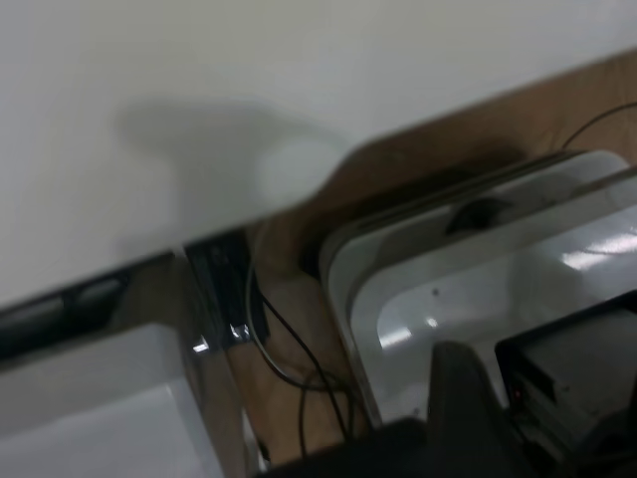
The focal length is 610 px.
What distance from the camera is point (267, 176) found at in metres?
0.404

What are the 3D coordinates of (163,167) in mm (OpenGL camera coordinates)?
(-103, 50, -390)

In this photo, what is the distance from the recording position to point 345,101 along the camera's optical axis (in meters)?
0.402

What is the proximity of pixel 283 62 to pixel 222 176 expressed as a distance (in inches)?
3.26

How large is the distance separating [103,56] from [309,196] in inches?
6.02

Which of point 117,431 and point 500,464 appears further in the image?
point 117,431

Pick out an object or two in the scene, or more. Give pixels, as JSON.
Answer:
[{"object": "wooden floor", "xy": [299, 310]}, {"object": "white bin", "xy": [478, 289]}]

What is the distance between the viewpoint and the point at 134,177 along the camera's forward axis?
0.389m

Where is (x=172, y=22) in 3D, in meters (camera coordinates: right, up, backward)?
(-0.092, 0.135, -0.371)

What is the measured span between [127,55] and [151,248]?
0.121 meters

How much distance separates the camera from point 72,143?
1.238 ft

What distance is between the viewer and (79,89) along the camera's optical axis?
0.371 metres

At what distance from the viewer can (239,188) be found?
0.403 m

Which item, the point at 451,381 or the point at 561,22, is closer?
the point at 451,381

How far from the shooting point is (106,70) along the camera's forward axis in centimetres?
37.1

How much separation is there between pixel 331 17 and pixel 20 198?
0.224 meters

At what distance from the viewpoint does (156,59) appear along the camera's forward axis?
0.374m
